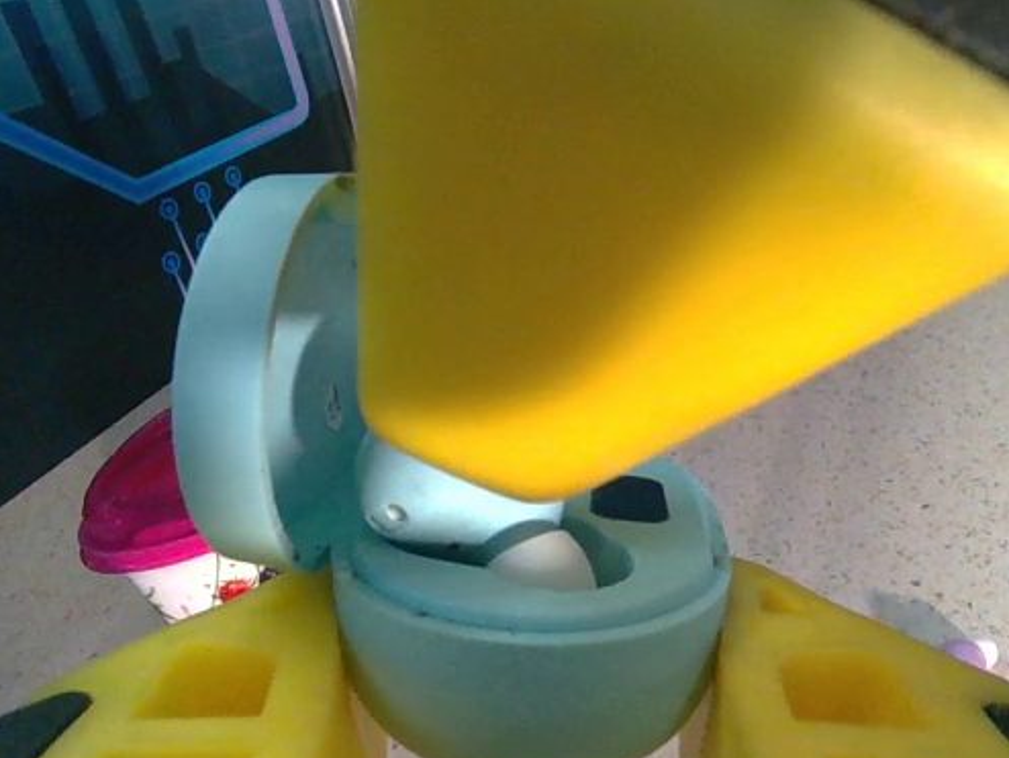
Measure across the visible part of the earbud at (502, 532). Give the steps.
True size ≈ 2.1 cm
Edge pixels: (360, 481), (588, 563)
Apparent size = √((588 - 360)² + (563 - 481)²) = 242 px
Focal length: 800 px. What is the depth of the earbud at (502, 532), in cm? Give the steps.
Distance = focal length × true size / apparent size = 800 × 2.1 / 242 = 6.9 cm
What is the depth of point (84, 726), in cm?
6.6
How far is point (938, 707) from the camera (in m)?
0.067
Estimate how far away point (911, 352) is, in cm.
49.1
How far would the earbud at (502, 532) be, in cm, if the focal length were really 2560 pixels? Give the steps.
Distance = focal length × true size / apparent size = 2560 × 2.1 / 242 = 22.2 cm
